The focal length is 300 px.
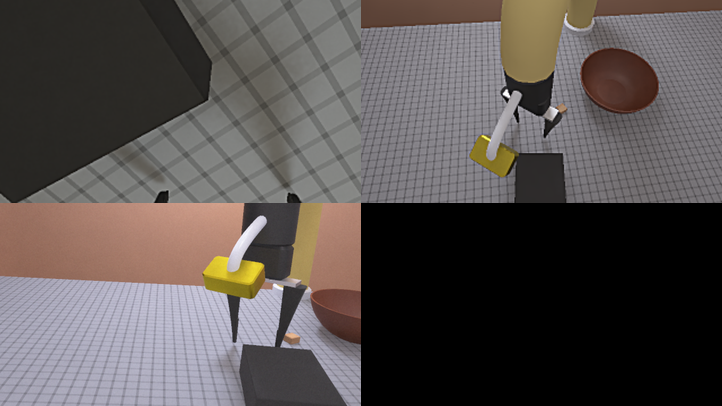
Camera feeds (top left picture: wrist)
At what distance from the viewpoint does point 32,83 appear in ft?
0.326

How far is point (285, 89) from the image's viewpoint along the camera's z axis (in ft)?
0.436

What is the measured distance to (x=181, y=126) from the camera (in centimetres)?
14.8

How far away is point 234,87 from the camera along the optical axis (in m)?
0.136

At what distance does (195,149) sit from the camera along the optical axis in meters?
0.152

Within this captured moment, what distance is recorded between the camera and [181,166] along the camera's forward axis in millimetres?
158

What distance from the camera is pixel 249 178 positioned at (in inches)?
6.12

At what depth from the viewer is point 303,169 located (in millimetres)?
149
